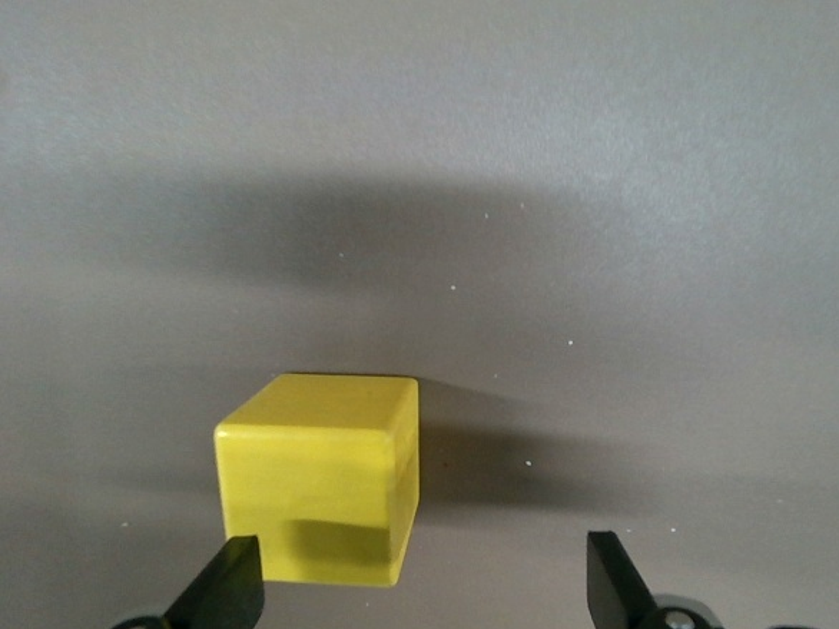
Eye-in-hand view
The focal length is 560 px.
To grasp the block, the jaws have to slide left.
